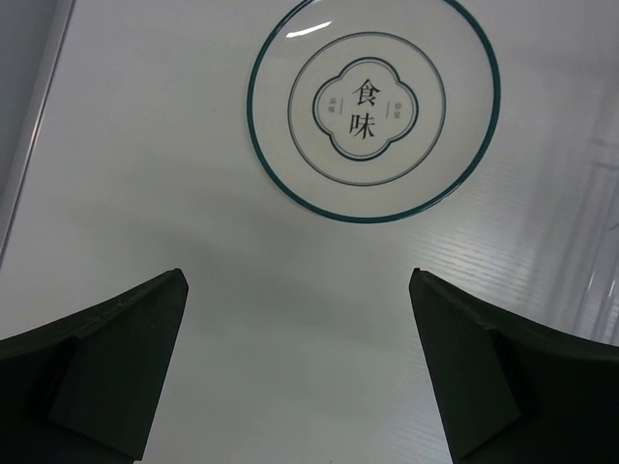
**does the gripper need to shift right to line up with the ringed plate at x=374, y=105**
yes

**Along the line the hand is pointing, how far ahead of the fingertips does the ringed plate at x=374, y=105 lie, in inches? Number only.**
6.9

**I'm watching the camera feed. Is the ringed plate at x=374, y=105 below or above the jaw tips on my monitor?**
above

